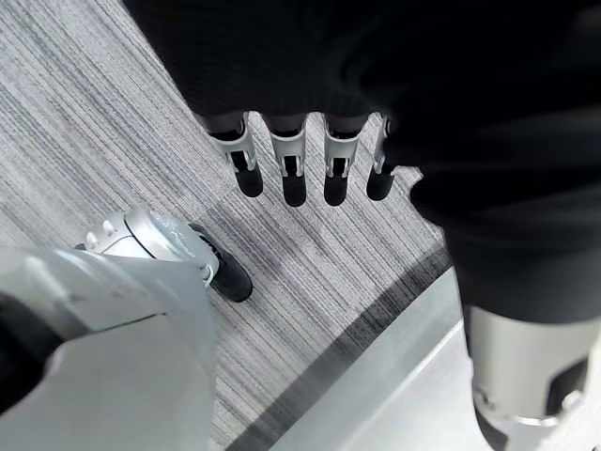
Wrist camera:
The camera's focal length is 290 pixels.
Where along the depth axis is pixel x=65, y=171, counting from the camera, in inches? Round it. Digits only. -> 20
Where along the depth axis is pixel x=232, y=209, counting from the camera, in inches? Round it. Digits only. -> 22
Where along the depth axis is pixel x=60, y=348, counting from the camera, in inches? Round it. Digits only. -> 4
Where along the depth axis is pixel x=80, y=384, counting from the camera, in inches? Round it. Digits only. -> 4
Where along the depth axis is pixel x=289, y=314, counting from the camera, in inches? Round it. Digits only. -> 23
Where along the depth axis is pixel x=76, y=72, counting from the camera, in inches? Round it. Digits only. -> 20
